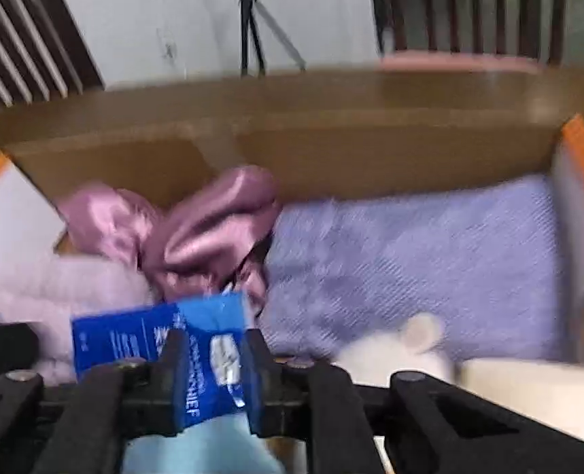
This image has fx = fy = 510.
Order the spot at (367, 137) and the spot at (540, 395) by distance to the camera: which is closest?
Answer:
spot at (540, 395)
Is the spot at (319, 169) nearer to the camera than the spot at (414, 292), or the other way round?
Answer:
spot at (414, 292)
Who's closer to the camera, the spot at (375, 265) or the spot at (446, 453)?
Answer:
spot at (446, 453)
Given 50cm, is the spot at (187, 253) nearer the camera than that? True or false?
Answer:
true
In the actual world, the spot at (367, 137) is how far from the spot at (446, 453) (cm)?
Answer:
18.7
